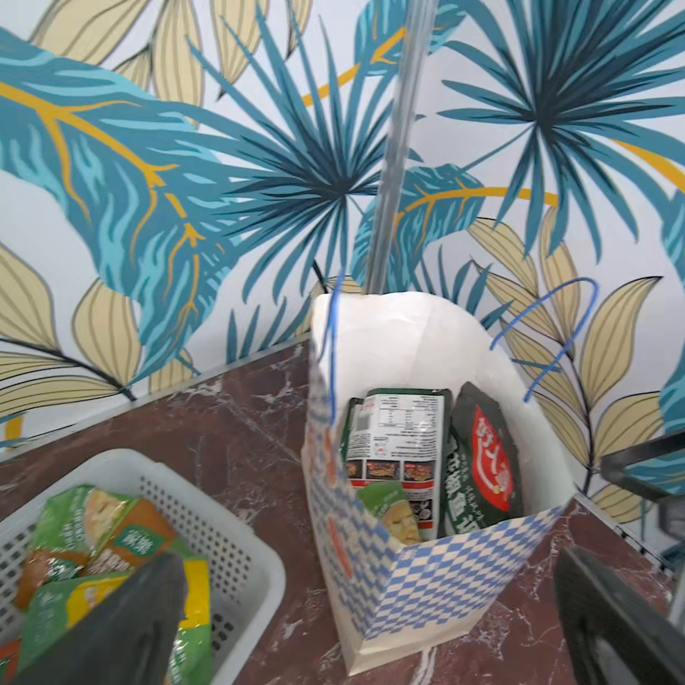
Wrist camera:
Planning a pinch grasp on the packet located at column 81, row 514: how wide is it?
0.059 meters.
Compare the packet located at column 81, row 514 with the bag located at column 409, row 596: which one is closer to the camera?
The bag.
